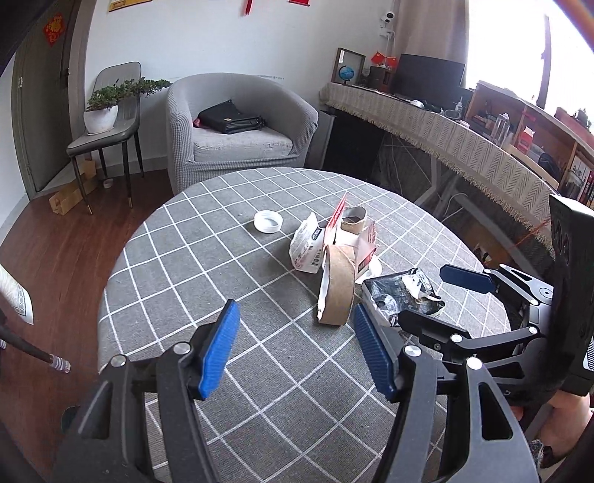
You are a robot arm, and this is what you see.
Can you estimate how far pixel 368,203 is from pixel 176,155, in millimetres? The distance is about 814 millimetres.
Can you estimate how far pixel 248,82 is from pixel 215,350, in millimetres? The distance is about 1490 millimetres.
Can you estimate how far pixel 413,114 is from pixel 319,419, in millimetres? The distance is about 1123 millimetres.
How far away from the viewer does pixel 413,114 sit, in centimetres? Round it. Depth: 81 centimetres.
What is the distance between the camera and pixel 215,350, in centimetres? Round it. Pixel 215,350 sits about 8 centimetres away.
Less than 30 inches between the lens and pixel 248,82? nope
